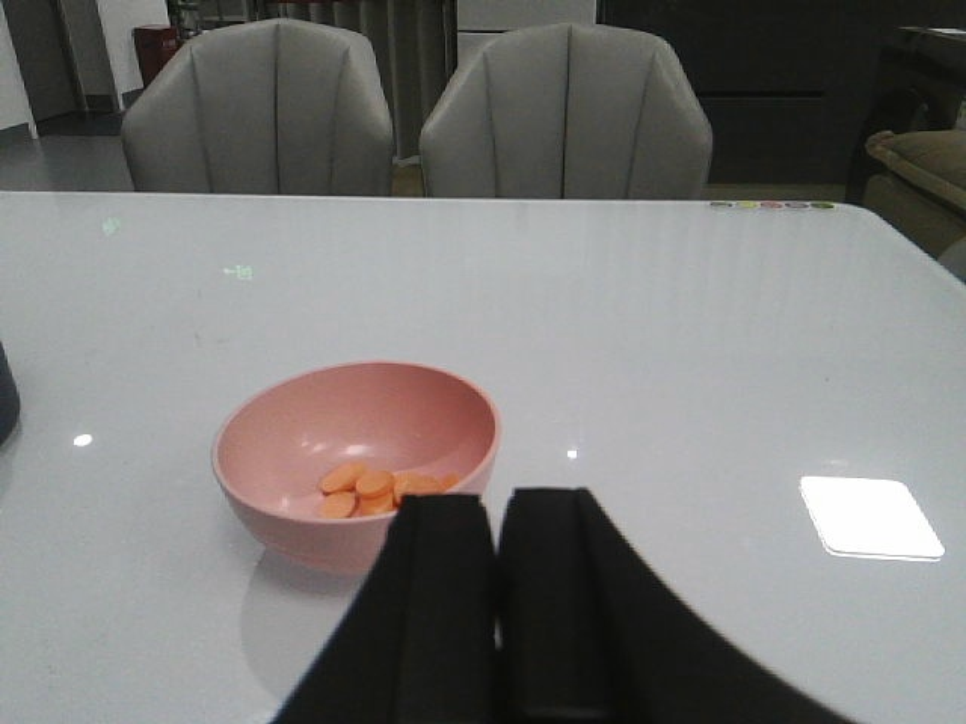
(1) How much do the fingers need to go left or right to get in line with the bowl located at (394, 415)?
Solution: 5.3 cm left.
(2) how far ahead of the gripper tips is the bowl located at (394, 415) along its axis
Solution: 28.3 cm.
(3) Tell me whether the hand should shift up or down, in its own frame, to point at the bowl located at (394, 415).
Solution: Down.
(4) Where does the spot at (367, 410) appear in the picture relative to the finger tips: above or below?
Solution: Above.
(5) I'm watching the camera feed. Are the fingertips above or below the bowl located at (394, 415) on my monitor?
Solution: Below.
